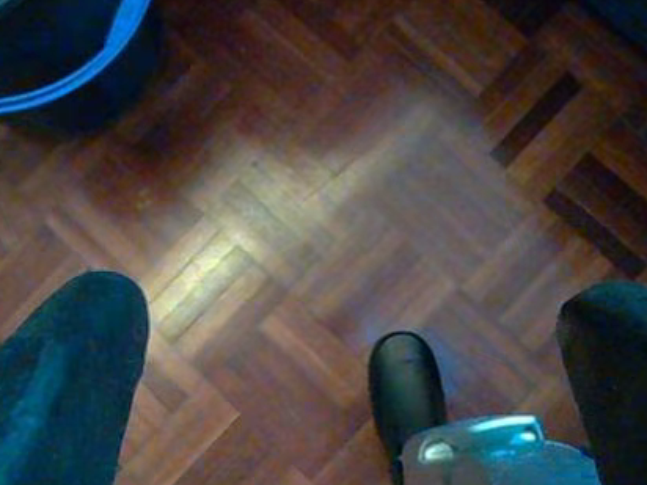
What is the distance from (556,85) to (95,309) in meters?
0.69

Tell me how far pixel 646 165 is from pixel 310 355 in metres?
0.41

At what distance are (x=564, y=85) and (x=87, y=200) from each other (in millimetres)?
526

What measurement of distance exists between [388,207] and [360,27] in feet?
0.66

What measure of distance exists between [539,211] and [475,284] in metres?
0.10

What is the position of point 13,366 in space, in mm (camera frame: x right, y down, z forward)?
(-33, 13, 66)

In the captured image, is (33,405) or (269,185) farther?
(269,185)

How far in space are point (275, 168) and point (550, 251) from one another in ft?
0.99

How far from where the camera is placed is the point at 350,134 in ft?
2.25

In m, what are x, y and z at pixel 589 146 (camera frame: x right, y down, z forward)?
(0.281, -0.101, 0.682)

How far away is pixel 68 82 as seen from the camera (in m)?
0.49

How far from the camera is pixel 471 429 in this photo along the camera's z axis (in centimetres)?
31.9

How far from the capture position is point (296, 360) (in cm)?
64.9

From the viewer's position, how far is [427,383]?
24.07 inches

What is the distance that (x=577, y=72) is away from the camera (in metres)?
0.69

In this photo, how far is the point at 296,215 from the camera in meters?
0.67

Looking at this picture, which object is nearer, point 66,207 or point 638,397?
point 638,397

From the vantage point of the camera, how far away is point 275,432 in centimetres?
63.7

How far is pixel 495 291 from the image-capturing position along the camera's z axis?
0.66 metres

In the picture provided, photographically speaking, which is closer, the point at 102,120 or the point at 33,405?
the point at 33,405

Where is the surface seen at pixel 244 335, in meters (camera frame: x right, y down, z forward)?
(-0.084, 0.097, 0.653)
